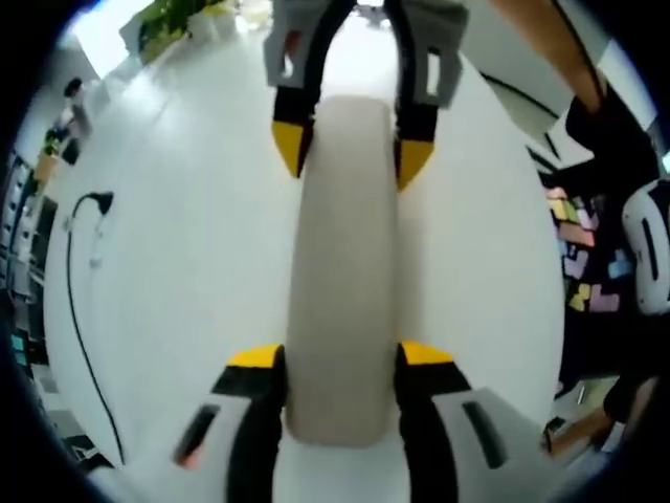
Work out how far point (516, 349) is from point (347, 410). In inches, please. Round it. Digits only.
6
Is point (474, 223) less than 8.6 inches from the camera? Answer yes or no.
yes
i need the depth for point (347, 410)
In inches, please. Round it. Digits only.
3
